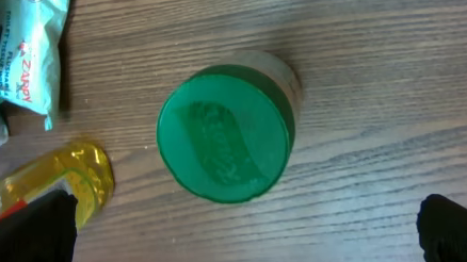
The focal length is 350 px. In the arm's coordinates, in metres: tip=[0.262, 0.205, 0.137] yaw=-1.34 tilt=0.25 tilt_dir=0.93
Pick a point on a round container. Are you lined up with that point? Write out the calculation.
Round container: at (228, 117)
Spot straight below the gripper: (278, 130)
Offset right in the picture ≈ -0.023 m
Offset up in the picture ≈ 0.004 m
Picture right, in the arm's axes = (cos(yaw), sin(yaw)) = (cos(-1.34), sin(-1.34)) = (0.229, -0.973)
Picture up, in the arm's axes = (-sin(yaw), cos(yaw)) = (0.973, 0.229)
Move = offset right * picture right + offset up * picture up = -0.023 * (0.229, -0.973) + 0.004 * (0.973, 0.229) = (-0.001, 0.023) m
Target = tip + move = (0.262, 0.205) + (-0.001, 0.023) = (0.261, 0.228) m
Length of the move = sqrt((-0.001)^2 + 0.023^2) = 0.023 m
Lined up (within 0.02 m)? 0.023 >= 0.02, so no
